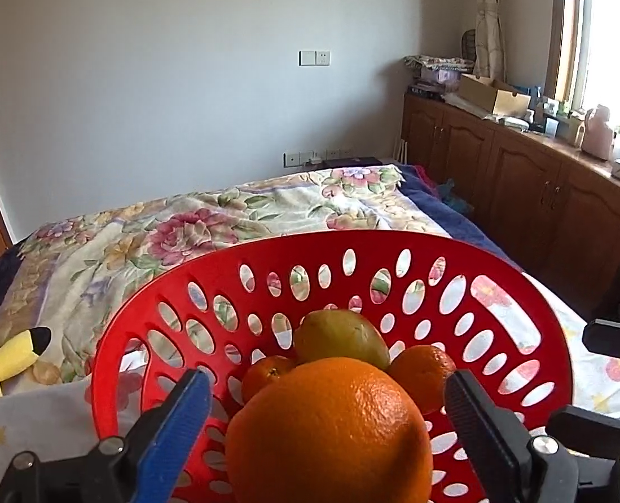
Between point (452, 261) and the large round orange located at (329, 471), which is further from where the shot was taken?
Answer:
point (452, 261)
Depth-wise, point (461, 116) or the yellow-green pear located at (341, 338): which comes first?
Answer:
the yellow-green pear located at (341, 338)
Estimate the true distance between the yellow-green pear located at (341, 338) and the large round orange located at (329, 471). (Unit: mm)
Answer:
129 mm
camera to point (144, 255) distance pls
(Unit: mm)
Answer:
873 mm
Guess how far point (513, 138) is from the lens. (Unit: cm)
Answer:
125 cm
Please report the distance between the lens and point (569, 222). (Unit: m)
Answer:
1.05 m
